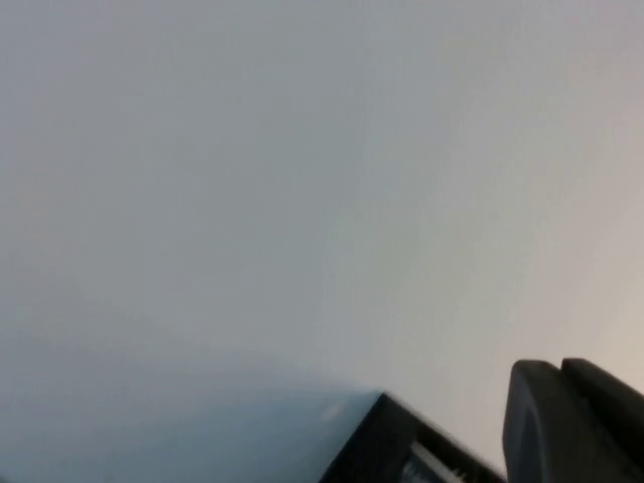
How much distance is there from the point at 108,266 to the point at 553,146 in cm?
46.5

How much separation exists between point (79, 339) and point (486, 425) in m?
0.467

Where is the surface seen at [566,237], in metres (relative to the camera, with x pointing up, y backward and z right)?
(0.013, -0.689, 0.279)

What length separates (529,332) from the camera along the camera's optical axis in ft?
2.328

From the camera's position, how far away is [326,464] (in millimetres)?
666

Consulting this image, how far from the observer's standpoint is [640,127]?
68.4cm

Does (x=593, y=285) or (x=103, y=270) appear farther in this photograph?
(x=593, y=285)

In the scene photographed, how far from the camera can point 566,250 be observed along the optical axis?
27.35 inches

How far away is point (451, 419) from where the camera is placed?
705 mm

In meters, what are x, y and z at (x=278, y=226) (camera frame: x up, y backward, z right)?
(0.022, -0.580, -0.038)

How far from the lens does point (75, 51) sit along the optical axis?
1.592 feet

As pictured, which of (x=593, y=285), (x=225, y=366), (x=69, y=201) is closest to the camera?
(x=69, y=201)

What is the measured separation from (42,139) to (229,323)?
232 millimetres

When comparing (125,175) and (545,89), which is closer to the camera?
(125,175)

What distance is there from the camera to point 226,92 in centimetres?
52.8

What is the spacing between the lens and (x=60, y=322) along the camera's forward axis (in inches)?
21.18

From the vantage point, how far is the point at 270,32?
525 millimetres

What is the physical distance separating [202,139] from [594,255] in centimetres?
46.9

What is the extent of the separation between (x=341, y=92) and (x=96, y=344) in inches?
12.62

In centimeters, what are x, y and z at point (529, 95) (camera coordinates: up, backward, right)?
(15.7, -62.1, 21.4)

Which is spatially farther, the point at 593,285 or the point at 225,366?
the point at 593,285

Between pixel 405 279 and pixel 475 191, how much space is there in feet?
0.382

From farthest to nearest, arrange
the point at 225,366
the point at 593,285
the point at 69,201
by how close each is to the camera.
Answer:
the point at 593,285
the point at 225,366
the point at 69,201
